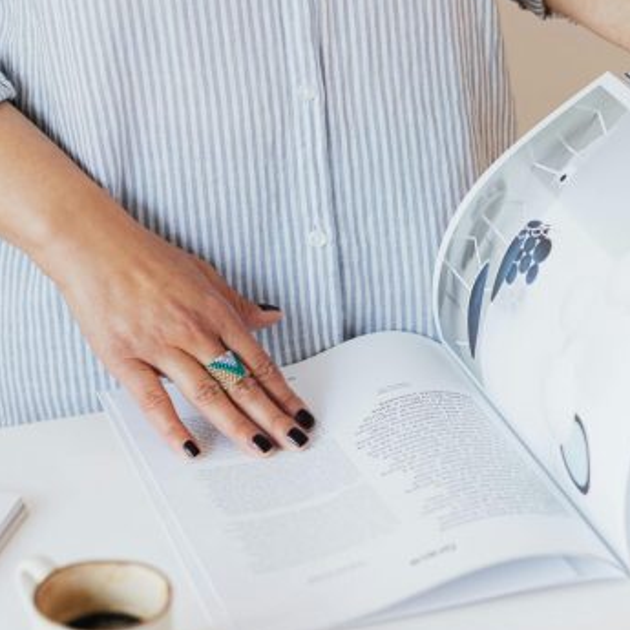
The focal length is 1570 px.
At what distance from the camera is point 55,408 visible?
133cm

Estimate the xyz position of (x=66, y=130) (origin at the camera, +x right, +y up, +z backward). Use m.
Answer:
(-0.20, 0.15, -1.28)

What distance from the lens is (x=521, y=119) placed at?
7.43 ft

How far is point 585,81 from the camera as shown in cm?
225

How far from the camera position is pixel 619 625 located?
961 mm

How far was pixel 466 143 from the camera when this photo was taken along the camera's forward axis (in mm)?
1342

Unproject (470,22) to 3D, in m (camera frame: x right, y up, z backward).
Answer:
(0.13, 0.25, -1.33)

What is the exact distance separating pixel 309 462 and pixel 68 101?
375mm

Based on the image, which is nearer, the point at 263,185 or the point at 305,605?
the point at 305,605

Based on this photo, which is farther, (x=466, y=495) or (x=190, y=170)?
(x=190, y=170)

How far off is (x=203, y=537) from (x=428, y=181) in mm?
442

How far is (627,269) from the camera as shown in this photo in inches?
39.8

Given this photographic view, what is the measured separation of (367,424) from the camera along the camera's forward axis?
1129mm

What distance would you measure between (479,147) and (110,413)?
0.41 metres

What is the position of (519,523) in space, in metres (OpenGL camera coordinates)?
(0.13, -0.13, -1.01)

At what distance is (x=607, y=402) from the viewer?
0.99 m

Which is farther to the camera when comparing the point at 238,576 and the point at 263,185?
the point at 263,185

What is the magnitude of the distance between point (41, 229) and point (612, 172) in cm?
42

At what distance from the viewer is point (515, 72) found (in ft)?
7.27

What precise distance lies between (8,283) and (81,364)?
0.31 ft

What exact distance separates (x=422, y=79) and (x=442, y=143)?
6cm
